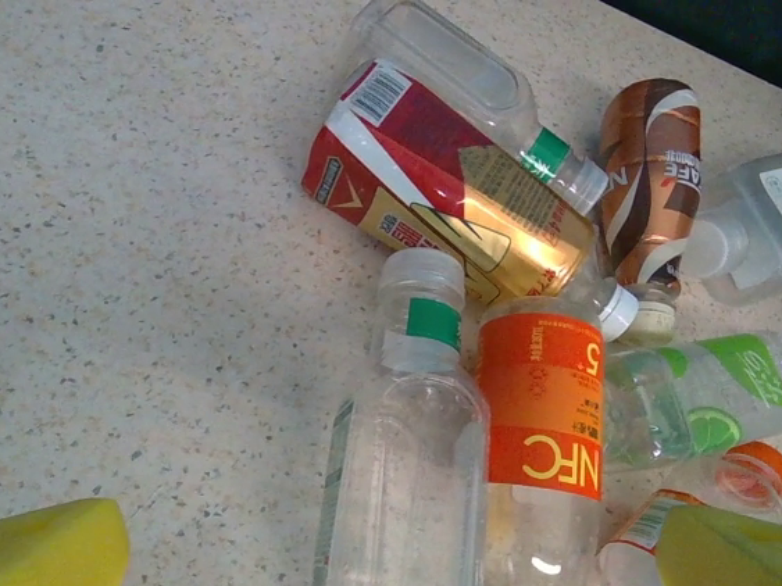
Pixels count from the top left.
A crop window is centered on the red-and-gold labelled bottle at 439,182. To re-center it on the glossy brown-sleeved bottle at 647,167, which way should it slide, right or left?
Right.
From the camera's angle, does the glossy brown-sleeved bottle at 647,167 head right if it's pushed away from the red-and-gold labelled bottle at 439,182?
Yes.
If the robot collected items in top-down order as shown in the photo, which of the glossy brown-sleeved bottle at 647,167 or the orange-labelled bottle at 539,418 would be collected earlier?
The glossy brown-sleeved bottle.
